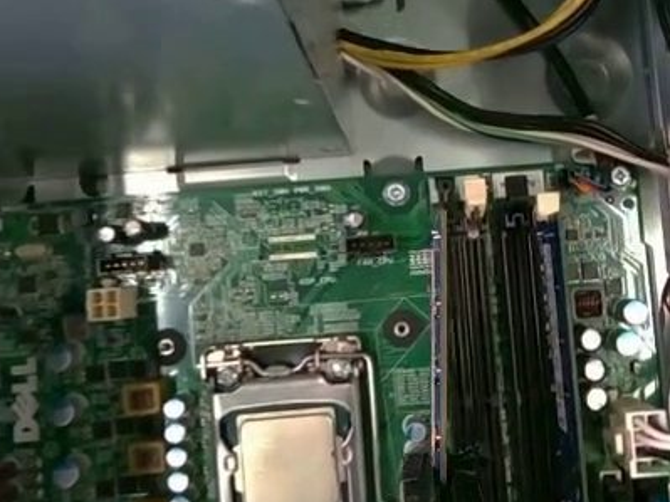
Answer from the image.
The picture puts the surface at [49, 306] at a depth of 22.4 cm.
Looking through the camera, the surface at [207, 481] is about 21.4 cm away.
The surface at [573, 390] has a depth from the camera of 19.0 cm.
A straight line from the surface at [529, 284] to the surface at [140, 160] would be 12.6 cm long.
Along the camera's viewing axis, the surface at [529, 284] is 20.1 cm out.
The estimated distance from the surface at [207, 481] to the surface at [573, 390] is 11.5 cm.
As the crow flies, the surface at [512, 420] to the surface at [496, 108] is 10.2 cm.
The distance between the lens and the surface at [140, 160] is 20.9 cm.
